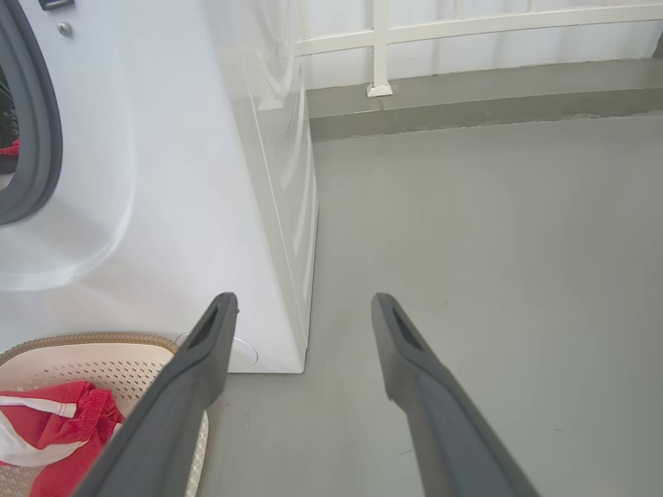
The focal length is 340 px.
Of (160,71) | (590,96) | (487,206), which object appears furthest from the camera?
(590,96)

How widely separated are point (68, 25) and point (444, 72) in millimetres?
1204

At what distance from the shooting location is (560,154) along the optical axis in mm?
894

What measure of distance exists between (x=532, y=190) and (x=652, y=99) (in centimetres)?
53.5

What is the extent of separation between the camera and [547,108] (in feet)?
3.325

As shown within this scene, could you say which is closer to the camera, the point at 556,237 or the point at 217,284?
the point at 217,284

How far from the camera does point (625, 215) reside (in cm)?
70.4

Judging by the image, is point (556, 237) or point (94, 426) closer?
point (94, 426)

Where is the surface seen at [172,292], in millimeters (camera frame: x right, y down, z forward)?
(-172, 47, 349)

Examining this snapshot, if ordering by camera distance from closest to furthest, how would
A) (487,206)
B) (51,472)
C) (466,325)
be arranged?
(51,472)
(466,325)
(487,206)

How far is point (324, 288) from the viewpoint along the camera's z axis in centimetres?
62.0

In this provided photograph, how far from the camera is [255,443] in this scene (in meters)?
0.418

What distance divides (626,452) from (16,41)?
68.4cm

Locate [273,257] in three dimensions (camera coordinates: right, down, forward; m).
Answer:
(-0.055, 0.009, 0.322)

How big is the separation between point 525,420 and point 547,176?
601 mm

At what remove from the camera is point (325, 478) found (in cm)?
38.3

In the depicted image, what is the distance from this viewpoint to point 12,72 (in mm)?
217

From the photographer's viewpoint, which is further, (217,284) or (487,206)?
(487,206)

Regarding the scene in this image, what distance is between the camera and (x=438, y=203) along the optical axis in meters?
0.790

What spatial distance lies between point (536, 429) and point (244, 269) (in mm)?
398

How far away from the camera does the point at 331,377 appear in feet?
1.591

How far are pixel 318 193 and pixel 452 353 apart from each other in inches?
19.91

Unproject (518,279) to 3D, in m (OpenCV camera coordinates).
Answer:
(0.313, 0.053, 0.604)
